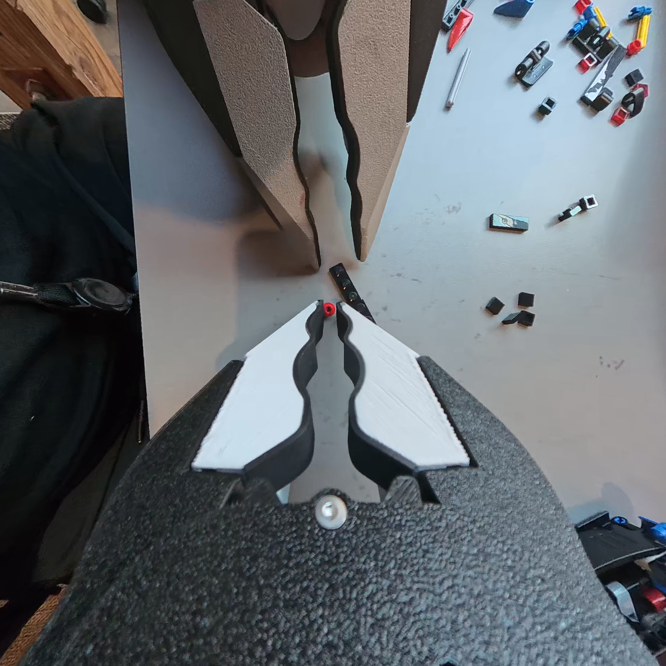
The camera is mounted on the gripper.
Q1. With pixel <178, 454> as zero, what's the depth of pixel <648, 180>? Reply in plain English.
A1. Pixel <648, 180> is farther from the camera than pixel <178, 454> by 4.8 in.

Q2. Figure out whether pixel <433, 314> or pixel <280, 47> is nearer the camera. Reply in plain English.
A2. Of pixel <280, 47> and pixel <433, 314>, the camera is closer to pixel <280, 47>.

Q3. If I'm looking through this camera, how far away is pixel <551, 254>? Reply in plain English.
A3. Measured from the camera, pixel <551, 254> is 7.0 in away.

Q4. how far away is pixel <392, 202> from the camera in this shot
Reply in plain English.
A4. The camera is separated from pixel <392, 202> by 6.6 in.

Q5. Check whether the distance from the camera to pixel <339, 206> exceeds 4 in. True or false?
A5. true

